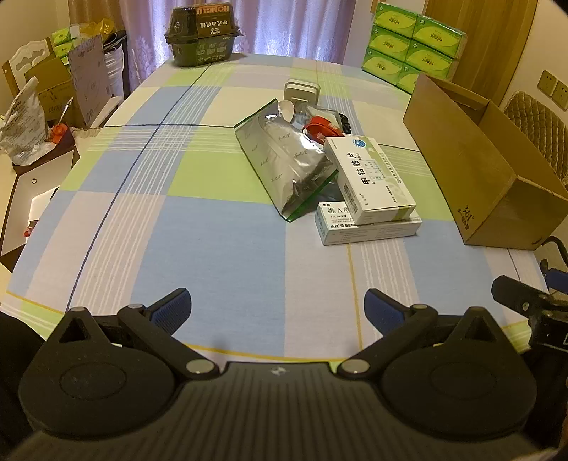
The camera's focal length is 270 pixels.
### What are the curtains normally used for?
They are used to cover a window and block light.

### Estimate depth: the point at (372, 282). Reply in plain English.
It's roughly 0.266m from the lens.

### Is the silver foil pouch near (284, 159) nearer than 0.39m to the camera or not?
yes

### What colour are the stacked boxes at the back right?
They are bright green.

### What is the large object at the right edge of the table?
An open cardboard box.

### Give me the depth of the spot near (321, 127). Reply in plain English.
Depth: 0.342m.

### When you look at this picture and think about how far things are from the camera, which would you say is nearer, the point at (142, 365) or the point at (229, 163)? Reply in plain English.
Looks like the point at (142, 365).

